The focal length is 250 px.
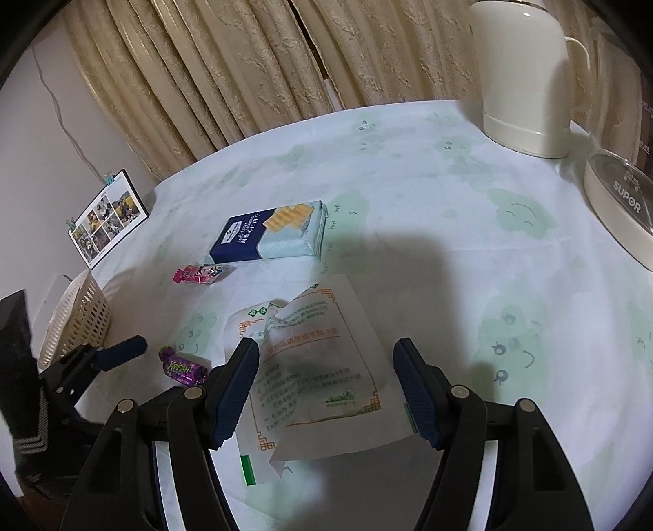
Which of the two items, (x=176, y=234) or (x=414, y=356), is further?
(x=176, y=234)

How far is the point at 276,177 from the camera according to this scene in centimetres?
30.8

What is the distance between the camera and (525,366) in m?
0.091

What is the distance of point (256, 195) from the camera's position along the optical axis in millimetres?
296

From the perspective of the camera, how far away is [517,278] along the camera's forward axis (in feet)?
0.395

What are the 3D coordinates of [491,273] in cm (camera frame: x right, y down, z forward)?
(10.2, -0.3, 13.0)

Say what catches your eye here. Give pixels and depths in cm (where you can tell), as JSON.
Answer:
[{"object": "table", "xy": [409, 171], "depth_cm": 22.1}, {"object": "pink candy", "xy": [200, 273], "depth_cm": 20.8}, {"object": "white paper packet", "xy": [315, 360], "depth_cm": 12.2}, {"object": "blue cracker box", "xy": [269, 236], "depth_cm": 20.2}, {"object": "white flask", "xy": [527, 77]}]

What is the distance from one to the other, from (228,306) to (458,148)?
0.283 metres

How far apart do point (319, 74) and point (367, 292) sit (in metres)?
0.779

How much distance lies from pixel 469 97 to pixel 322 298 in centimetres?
85.4

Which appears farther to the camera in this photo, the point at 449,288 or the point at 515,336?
the point at 449,288

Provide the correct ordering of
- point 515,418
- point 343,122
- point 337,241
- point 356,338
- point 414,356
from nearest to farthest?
point 515,418 → point 414,356 → point 356,338 → point 337,241 → point 343,122

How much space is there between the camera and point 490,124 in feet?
0.683

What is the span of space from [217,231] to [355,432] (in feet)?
0.847

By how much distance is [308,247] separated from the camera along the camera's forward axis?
184mm

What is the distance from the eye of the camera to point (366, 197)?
0.215 meters

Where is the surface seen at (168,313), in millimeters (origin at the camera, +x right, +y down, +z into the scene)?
(-157, 35, 215)

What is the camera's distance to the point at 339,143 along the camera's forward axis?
31.2cm
